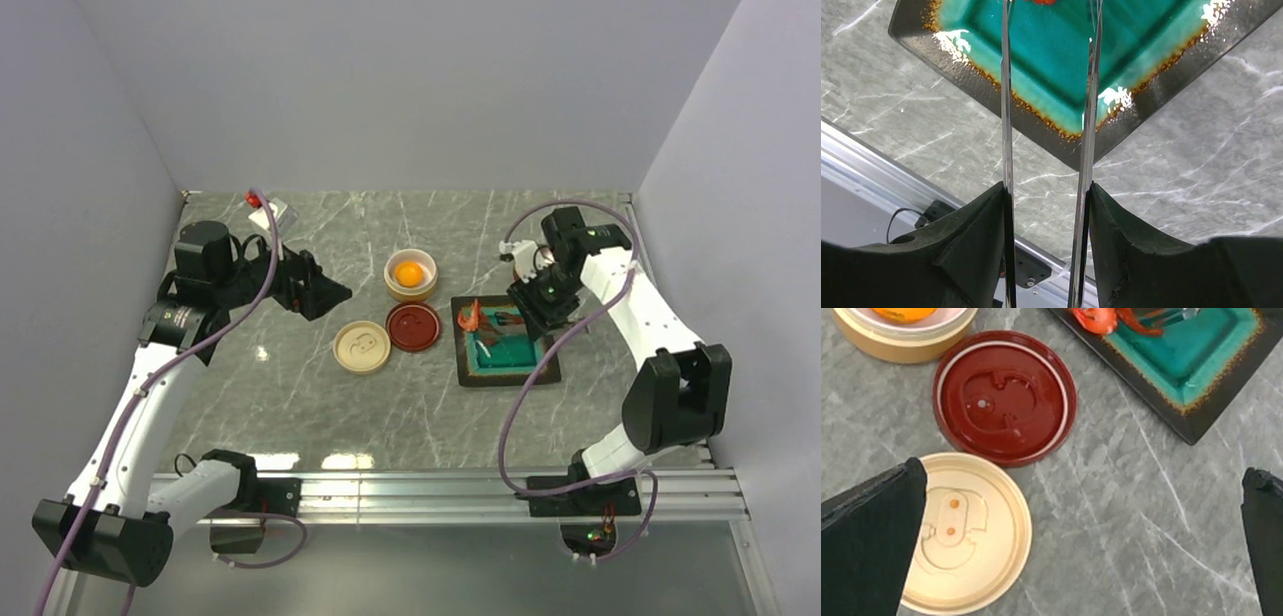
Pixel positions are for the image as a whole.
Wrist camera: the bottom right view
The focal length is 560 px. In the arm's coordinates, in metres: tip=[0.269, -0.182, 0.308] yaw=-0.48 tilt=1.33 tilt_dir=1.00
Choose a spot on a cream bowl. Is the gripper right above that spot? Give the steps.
Cream bowl: pixel (902, 331)
Spot straight below the gripper: (963, 594)
Gap right in the picture ≈ -0.070 m
Gap up in the picture ≈ 0.176 m
Picture right, in the arm's axes = (cos(yaw), sin(yaw)) = (cos(-0.48), sin(-0.48)) = (0.887, -0.462)
Picture up, in the arm's axes = (-sin(yaw), cos(yaw)) = (0.462, 0.887)
Move = gap right × picture right + gap up × picture up = -0.070 × (0.887, -0.462) + 0.176 × (0.462, 0.887) = (0.019, 0.188) m
Target = tip + move = (0.269, -0.182) + (0.019, 0.188) = (0.288, 0.006) m
Distance to move = √(0.019² + 0.188²) = 0.189 m
Lined up (within 0.02 m)? 0.189 ≥ 0.02, so no
